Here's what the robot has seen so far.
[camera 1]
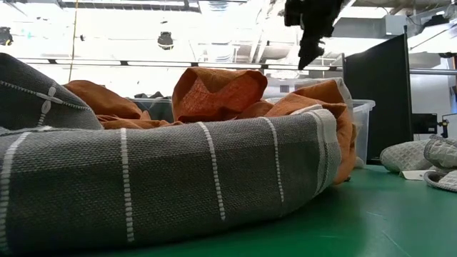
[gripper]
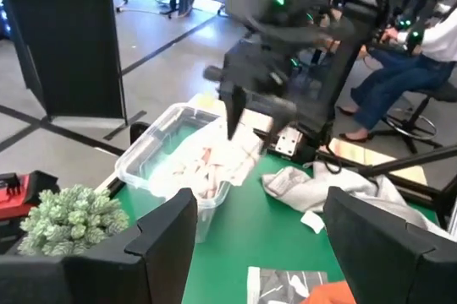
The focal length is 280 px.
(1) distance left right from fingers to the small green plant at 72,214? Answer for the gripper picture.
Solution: Centering the tool tip on the small green plant at 72,214 calls for a sideways translation of 22.8 cm to the left.
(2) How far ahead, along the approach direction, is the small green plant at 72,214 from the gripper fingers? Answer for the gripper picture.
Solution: Depth-wise, along the approach, the small green plant at 72,214 lies in front of the fingers by 21.7 cm.
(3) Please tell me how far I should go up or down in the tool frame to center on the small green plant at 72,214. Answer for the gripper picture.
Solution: The TCP, moving up or down in the tool frame to center on the small green plant at 72,214, needs to go 14.5 cm down.
